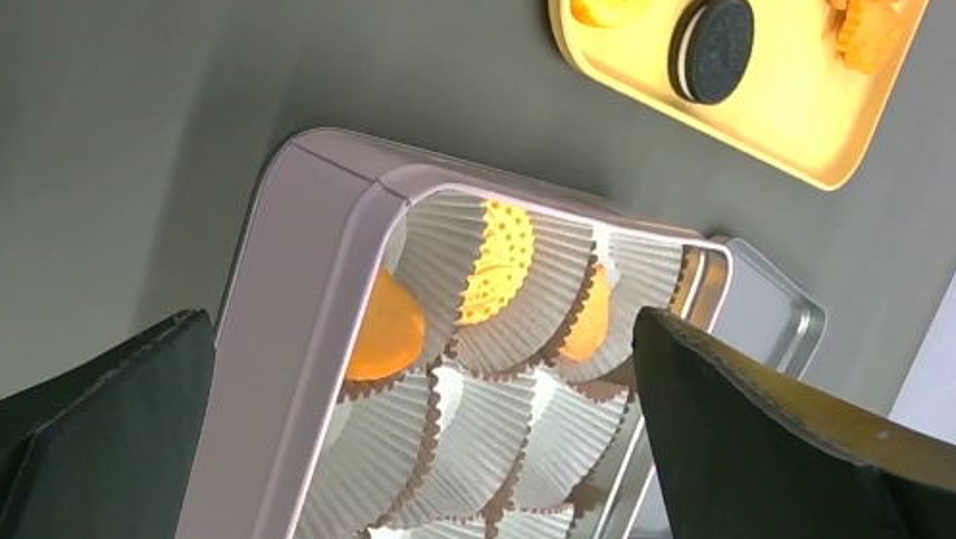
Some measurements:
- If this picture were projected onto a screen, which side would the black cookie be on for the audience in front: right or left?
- Right.
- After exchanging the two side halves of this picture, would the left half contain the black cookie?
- Yes.
